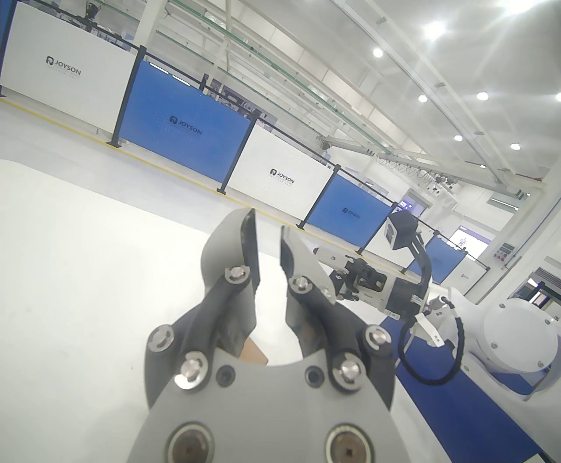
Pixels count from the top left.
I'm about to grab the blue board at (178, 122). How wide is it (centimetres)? The blue board at (178, 122) is approximately 95.9 centimetres in width.
